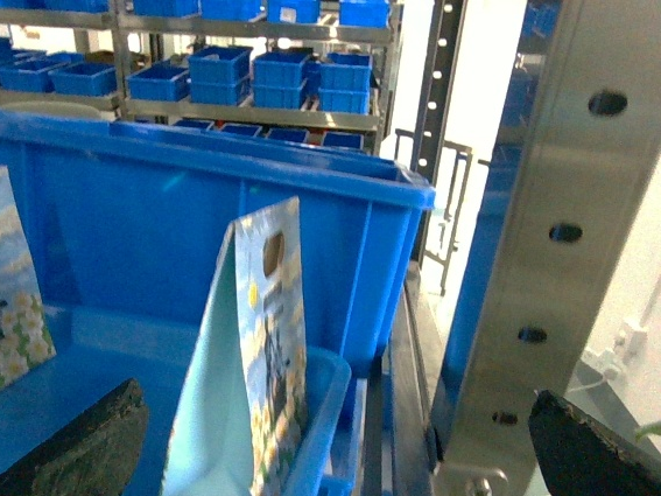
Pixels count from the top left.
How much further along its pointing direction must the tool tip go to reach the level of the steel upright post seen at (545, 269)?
10.4cm

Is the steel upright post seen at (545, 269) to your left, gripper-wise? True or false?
false

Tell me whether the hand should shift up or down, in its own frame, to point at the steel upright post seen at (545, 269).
down

